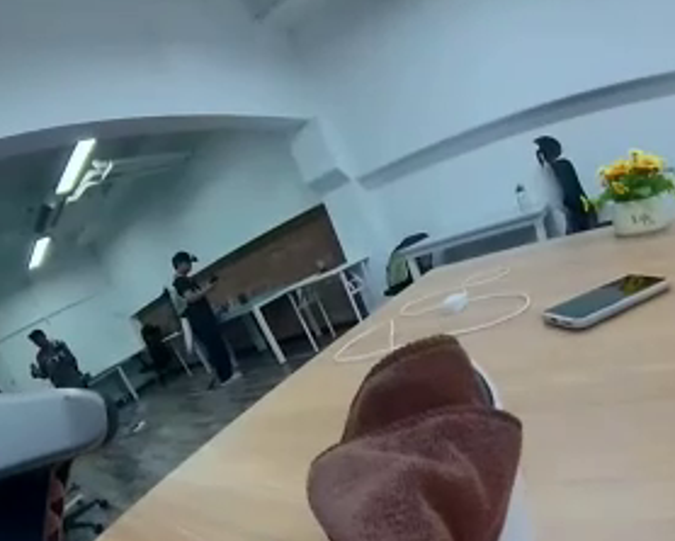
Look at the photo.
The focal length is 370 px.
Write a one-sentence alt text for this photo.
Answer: A tilted view across a wooden table in a bright workspace, with a brown cloth up close and people standing in the background.
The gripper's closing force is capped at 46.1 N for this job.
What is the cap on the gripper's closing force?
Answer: 46.1 N
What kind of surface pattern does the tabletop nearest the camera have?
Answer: Light wood grain
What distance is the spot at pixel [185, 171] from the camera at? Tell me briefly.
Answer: 15.5 feet.
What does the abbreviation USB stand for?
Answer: Universal Serial Bus
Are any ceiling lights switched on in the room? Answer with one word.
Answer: Yes
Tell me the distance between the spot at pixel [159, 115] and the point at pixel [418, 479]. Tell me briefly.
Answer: Around 9.0 feet, point to point.
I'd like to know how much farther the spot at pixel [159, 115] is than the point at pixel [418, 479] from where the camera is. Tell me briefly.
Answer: Around 7.4 feet, I think.
